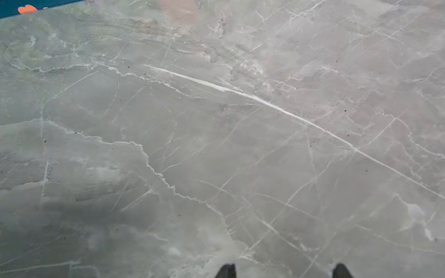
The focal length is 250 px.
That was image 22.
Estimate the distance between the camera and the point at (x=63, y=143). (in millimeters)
About 320 mm.
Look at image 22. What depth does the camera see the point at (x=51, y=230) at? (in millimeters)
About 268 mm.
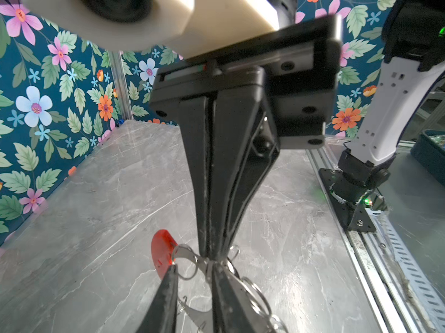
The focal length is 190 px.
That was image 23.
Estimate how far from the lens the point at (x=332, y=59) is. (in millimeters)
About 89 mm.
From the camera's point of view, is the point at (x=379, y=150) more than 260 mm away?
Yes.
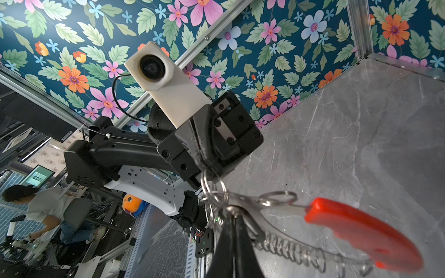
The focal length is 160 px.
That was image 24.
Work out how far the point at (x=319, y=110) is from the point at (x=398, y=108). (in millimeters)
About 194 mm.
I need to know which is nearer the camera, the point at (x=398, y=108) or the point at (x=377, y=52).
The point at (x=398, y=108).
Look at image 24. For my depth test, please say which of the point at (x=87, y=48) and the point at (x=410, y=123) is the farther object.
The point at (x=87, y=48).
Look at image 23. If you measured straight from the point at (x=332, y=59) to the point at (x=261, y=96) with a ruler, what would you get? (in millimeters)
About 33 mm.
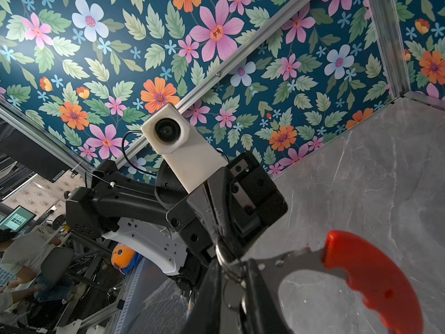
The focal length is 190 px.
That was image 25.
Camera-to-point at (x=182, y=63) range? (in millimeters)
About 561 mm.
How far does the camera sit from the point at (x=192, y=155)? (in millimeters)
About 188 mm.
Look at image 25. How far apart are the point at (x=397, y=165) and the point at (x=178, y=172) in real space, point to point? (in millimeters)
About 523 mm.
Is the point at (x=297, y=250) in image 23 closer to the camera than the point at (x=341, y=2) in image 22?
No.
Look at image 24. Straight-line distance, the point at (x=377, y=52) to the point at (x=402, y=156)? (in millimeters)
About 418 mm.
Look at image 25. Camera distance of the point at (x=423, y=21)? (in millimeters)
About 404 mm.
